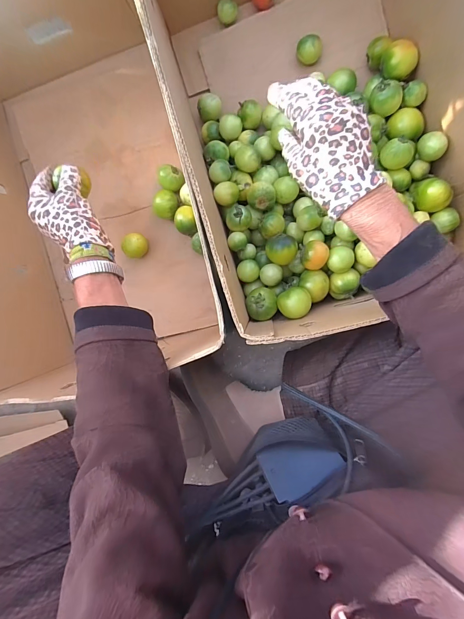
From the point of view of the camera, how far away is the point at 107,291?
1.148ft

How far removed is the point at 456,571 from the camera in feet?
0.625

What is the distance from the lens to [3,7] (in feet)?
1.717

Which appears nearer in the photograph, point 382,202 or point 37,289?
point 382,202

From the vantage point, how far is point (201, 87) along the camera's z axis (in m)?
0.524

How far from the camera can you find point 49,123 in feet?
1.806

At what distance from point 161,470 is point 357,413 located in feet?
0.828

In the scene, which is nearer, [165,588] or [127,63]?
[165,588]

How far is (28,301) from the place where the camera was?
533 mm

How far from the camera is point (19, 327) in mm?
515

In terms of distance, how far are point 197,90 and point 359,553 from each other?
64.9 cm

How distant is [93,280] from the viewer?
1.130 ft

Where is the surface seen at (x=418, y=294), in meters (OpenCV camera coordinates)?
(0.168, -0.014, 0.273)

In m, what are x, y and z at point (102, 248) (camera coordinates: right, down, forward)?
(-0.153, -0.072, 0.356)

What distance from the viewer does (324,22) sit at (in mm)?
487

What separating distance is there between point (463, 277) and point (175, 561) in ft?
1.028

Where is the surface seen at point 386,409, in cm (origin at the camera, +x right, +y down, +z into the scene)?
(18.6, 12.1, 36.6)

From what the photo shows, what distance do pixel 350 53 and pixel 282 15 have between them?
0.132 metres

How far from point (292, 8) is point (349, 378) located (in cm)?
59.2

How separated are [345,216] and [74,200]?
303 millimetres

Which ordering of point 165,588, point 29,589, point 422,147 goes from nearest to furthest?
1. point 165,588
2. point 29,589
3. point 422,147

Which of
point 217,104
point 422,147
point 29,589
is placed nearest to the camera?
point 29,589

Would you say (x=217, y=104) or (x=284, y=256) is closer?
(x=284, y=256)
